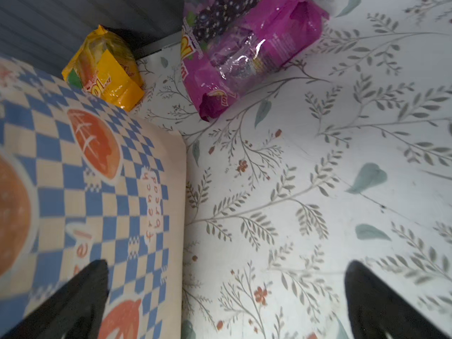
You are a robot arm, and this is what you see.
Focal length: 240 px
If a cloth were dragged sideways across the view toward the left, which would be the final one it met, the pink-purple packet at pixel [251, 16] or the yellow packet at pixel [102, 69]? the yellow packet
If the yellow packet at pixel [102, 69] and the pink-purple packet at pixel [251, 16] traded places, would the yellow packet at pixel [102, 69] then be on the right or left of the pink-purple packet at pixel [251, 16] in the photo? right
